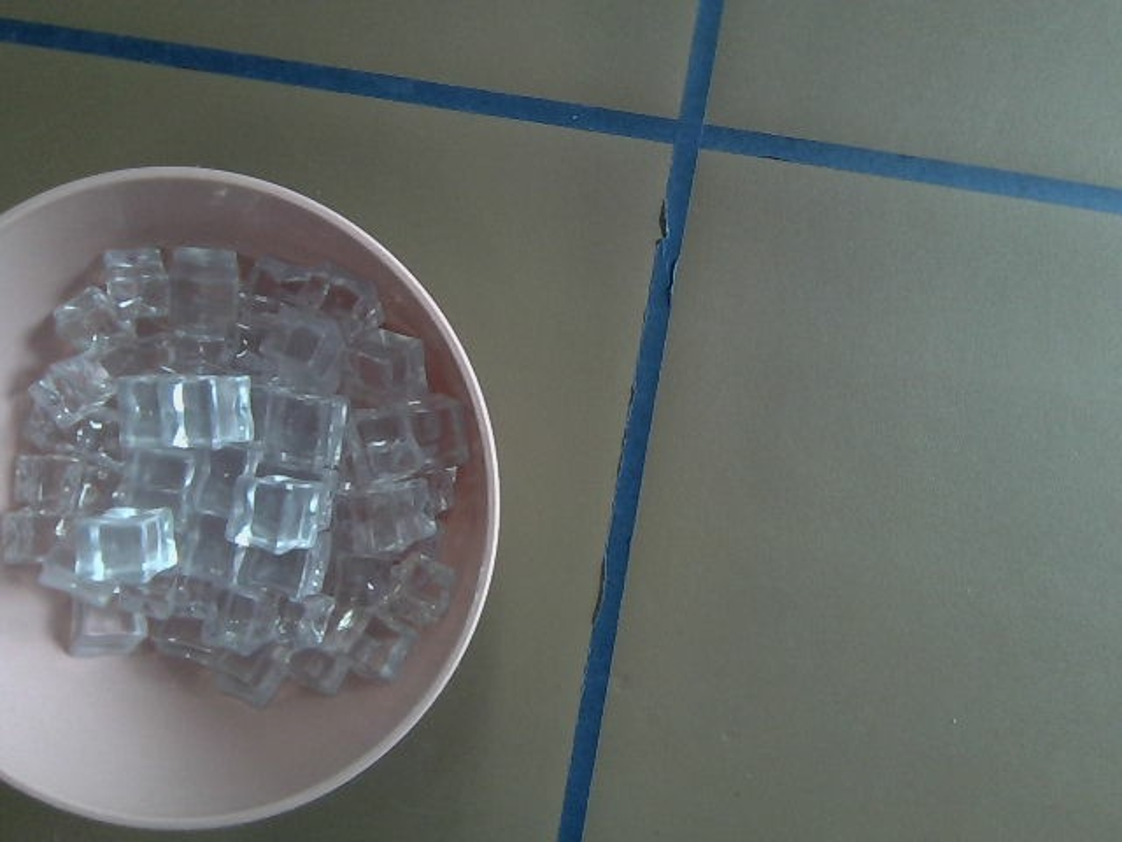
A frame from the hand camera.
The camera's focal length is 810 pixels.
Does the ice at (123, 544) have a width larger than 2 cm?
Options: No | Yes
Yes
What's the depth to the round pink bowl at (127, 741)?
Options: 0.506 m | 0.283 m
0.283 m
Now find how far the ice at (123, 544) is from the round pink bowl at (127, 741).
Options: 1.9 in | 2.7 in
2.7 in
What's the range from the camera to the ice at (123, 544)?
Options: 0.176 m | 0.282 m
0.282 m
